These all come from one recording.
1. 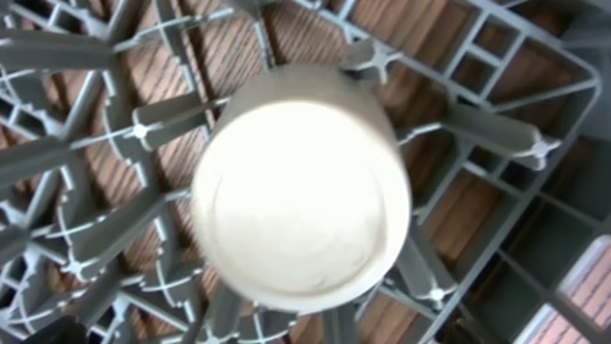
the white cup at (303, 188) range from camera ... 0.118 m
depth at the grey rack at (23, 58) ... 0.163 m
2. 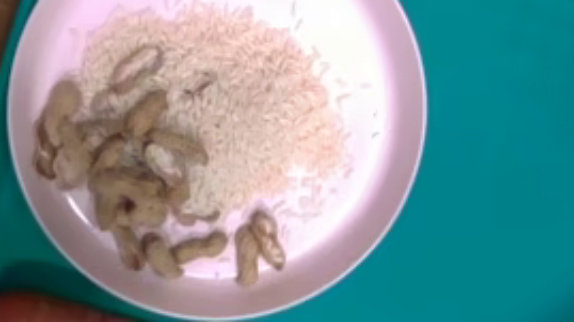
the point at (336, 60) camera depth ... 0.328 m
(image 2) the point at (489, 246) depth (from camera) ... 0.363 m
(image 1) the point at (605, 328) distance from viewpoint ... 0.157 m
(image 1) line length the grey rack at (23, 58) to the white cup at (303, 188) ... 0.121 m
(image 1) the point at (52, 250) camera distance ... 0.236 m
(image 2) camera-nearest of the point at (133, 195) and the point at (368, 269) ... the point at (133, 195)
